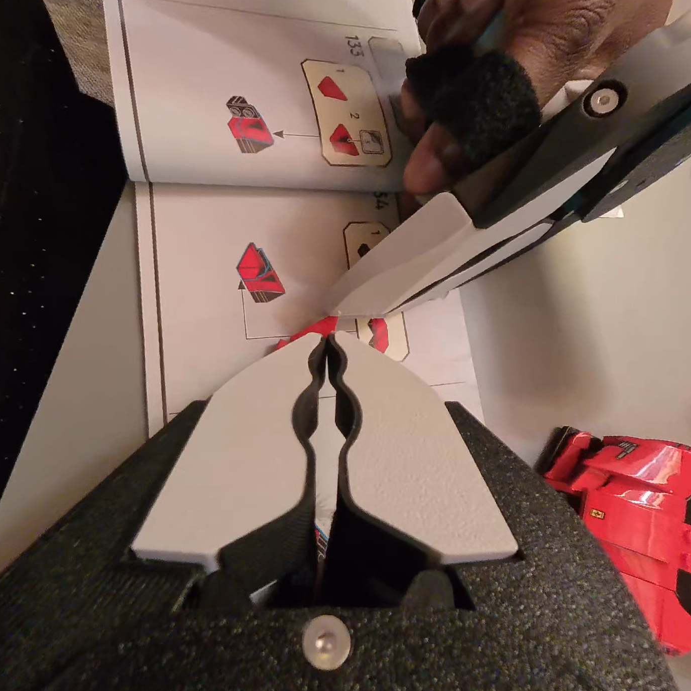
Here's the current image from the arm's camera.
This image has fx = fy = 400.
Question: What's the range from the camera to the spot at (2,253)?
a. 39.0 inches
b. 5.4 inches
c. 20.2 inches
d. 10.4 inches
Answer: b. 5.4 inches

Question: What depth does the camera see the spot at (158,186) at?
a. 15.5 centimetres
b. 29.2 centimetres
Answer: a. 15.5 centimetres

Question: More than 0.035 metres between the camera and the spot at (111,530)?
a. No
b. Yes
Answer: b. Yes

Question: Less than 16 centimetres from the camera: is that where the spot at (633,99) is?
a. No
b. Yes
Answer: b. Yes

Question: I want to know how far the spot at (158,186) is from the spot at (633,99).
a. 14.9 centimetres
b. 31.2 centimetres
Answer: a. 14.9 centimetres

